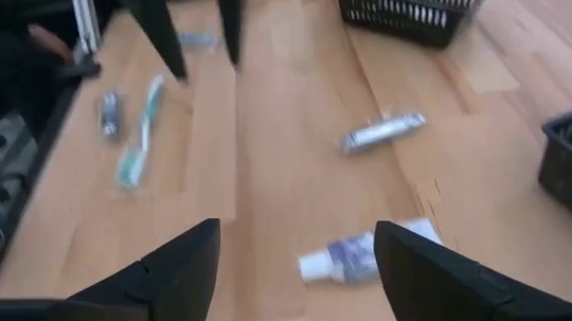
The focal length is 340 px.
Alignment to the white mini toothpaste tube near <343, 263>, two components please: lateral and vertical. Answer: 35mm to the right, 74mm down
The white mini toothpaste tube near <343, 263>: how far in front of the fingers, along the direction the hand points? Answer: 88mm
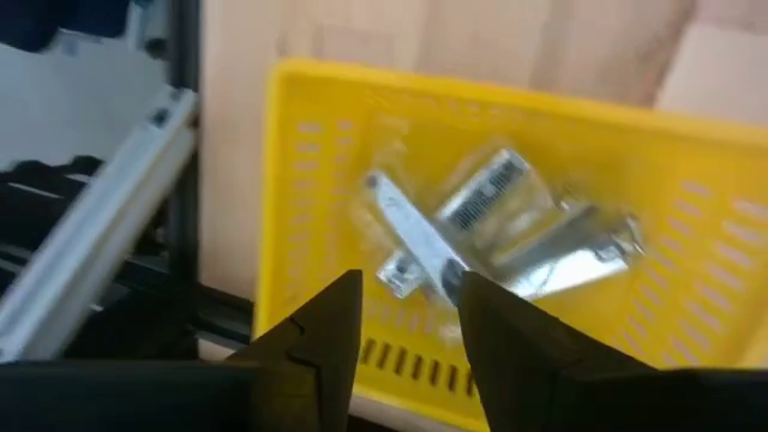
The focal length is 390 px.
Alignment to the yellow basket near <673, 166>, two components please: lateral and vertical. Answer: 92mm to the right, 25mm up
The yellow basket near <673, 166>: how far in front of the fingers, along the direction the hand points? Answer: 38mm
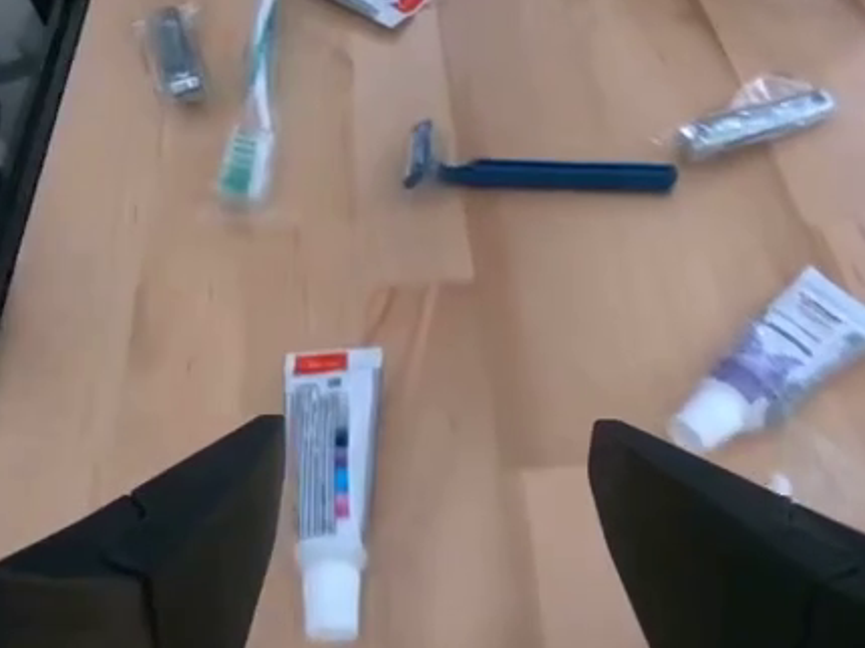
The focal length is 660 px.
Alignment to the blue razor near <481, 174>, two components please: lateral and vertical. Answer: 29mm to the right, 20mm up
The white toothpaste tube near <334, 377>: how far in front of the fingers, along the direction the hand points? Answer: 119mm
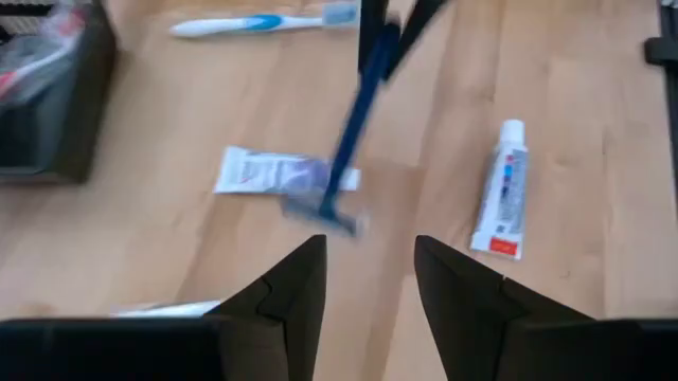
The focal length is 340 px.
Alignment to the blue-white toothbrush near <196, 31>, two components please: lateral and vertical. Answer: 132mm to the left, 86mm up
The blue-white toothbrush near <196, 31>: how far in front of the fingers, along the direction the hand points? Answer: 215mm
